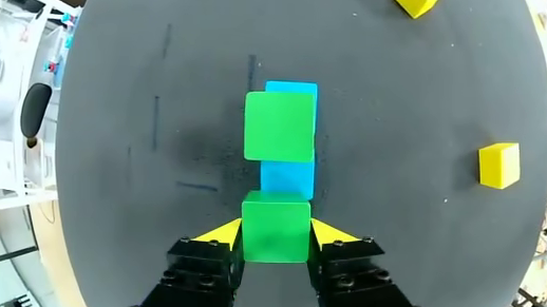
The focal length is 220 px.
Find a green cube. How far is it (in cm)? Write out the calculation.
Pixel: (278, 117)
Edge pixels: (245, 125), (314, 127)
Apparent size = √((314 − 245)² + (127 − 125)²) = 69 px
Real size ≈ 2.9 cm
Distance from the camera = focal length × real size ÷ apparent size = 220 × 2.9 ÷ 69 = 9.2 cm
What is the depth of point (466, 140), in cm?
13.0
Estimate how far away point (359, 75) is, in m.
0.146
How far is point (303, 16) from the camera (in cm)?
15.3
